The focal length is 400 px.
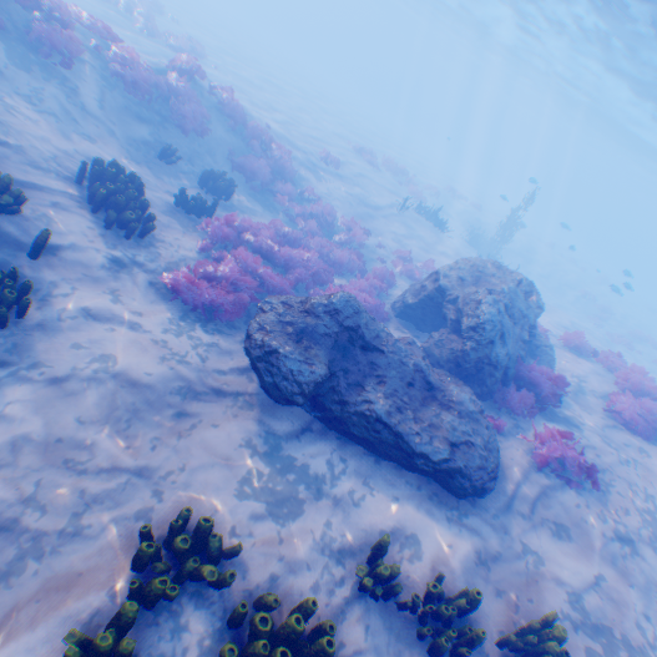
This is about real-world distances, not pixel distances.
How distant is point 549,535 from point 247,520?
5.18 meters

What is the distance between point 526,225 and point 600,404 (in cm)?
4315

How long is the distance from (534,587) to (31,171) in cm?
1148

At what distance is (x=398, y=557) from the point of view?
5.66m

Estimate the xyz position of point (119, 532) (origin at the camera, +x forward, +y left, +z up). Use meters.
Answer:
(4.58, 2.41, -2.36)

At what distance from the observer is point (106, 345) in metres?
6.27

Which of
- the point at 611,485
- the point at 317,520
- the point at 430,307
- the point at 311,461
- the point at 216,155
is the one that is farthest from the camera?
the point at 216,155

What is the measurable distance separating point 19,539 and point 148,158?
11.0 m

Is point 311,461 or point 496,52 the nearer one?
point 311,461

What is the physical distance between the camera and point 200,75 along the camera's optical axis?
14673 mm

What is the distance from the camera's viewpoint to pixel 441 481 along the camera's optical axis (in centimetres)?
678

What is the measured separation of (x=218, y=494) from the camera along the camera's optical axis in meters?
5.41

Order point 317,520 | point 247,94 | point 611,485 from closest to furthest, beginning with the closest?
point 317,520 < point 611,485 < point 247,94

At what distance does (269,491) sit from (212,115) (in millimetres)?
14268

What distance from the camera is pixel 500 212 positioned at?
1750 inches

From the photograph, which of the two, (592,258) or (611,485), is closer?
(611,485)

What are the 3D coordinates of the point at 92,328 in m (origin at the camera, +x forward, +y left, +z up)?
(6.37, 3.75, 0.00)

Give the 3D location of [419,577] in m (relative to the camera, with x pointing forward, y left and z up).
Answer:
(5.54, -1.27, -3.49)

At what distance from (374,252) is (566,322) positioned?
12233 mm

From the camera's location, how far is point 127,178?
876 centimetres

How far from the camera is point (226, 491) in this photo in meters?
5.48

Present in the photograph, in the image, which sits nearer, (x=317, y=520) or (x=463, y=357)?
(x=317, y=520)

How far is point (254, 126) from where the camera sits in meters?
16.1
